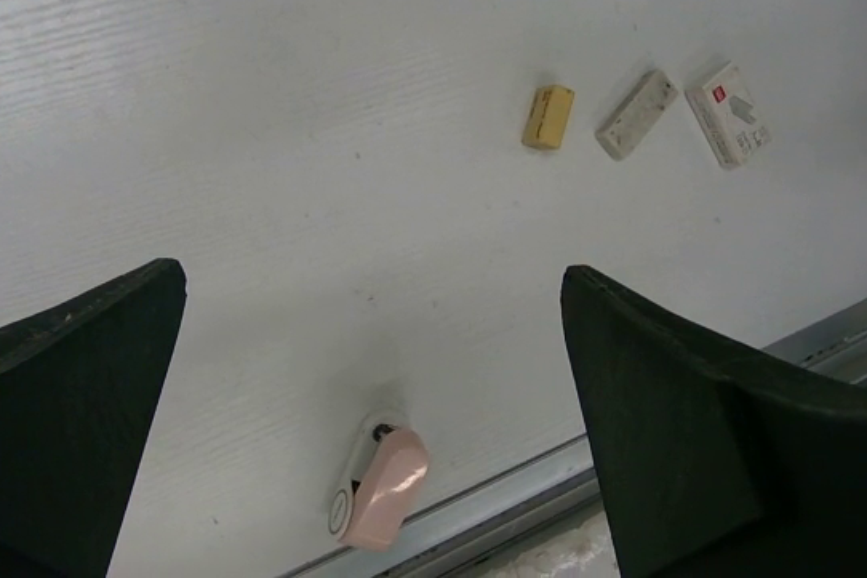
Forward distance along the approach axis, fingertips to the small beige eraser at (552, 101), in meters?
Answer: 0.167 meters
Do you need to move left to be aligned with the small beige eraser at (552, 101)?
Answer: Nope
